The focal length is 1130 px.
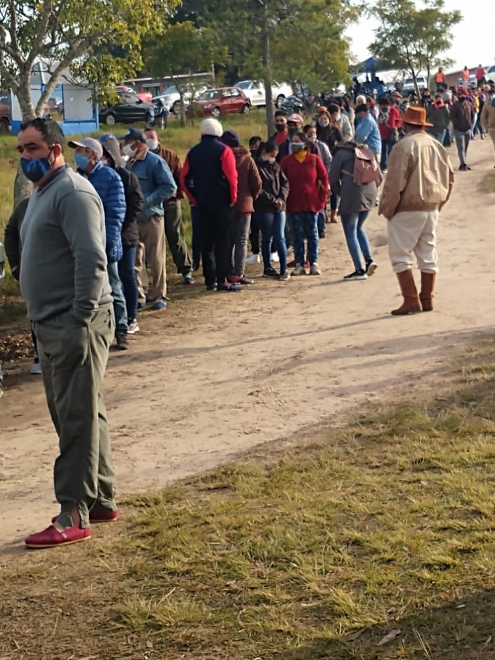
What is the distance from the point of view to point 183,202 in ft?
67.9

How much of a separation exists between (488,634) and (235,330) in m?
7.10

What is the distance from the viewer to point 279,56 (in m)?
35.3

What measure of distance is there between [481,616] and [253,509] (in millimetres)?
1820

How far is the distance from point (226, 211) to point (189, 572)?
788 cm

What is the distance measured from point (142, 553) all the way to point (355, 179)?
313 inches

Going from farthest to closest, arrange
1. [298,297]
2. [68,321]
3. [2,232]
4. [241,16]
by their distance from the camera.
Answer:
[241,16] > [2,232] > [298,297] > [68,321]

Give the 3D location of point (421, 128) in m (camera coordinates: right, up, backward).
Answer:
(1.66, 1.92, -10.77)

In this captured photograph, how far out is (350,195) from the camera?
12.9 meters

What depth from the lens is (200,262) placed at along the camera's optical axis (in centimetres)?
1531

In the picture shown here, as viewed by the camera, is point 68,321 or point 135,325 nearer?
point 68,321

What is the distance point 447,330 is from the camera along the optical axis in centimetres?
1027

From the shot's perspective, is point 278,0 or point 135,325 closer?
point 135,325

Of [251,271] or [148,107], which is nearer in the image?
[251,271]

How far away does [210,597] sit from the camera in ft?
16.3

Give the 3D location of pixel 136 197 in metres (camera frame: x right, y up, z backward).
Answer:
(-1.06, 1.26, -10.80)

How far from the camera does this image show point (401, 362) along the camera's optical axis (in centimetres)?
927

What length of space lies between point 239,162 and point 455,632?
371 inches

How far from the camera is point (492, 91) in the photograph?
28250mm

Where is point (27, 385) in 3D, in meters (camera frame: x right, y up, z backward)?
(-1.94, -0.49, -9.95)

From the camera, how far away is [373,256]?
15492 millimetres

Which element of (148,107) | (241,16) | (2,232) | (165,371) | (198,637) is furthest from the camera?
(148,107)

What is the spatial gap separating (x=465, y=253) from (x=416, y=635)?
35.9ft
